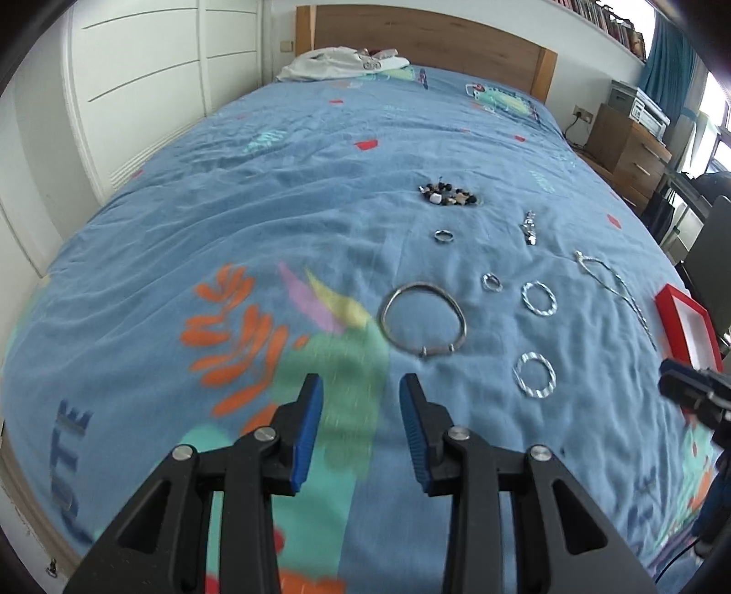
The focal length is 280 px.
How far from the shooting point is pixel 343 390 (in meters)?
0.18

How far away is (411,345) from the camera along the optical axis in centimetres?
20.7

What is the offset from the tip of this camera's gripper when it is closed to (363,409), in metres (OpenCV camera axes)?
(0.001, 0.032, 0.046)

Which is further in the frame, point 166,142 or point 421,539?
point 166,142

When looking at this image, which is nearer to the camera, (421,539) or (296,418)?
(296,418)

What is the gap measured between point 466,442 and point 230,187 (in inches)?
14.66

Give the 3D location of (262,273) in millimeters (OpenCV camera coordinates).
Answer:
(-86, -30, 232)

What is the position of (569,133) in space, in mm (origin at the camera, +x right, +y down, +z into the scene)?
(1424, -1198, 1242)

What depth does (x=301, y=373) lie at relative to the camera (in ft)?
0.62

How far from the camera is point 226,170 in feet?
1.14

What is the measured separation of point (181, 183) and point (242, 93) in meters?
1.44

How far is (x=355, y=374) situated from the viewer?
0.622ft

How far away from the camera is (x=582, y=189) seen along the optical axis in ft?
1.55

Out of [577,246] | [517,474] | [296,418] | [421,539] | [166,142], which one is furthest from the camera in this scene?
[166,142]

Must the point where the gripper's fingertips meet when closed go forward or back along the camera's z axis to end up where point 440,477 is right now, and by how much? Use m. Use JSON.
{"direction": "back", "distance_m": 0.067}

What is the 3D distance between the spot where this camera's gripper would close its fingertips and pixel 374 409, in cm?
5.7

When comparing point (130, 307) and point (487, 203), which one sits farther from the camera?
point (487, 203)

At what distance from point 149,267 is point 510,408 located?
0.36 metres

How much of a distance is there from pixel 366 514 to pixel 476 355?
142mm

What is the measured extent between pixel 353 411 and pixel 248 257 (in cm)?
16.4

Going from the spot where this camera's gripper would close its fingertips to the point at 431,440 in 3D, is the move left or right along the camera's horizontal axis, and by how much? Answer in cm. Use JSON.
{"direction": "right", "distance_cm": 2.0}

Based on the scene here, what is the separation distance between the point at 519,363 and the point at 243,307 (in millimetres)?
231

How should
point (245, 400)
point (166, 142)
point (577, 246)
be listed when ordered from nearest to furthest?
point (245, 400) → point (577, 246) → point (166, 142)

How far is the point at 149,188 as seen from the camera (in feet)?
1.16

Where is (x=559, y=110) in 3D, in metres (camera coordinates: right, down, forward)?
(1.298, -1.293, 1.143)

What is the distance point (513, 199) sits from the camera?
0.34 meters

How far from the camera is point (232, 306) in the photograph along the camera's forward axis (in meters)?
0.21
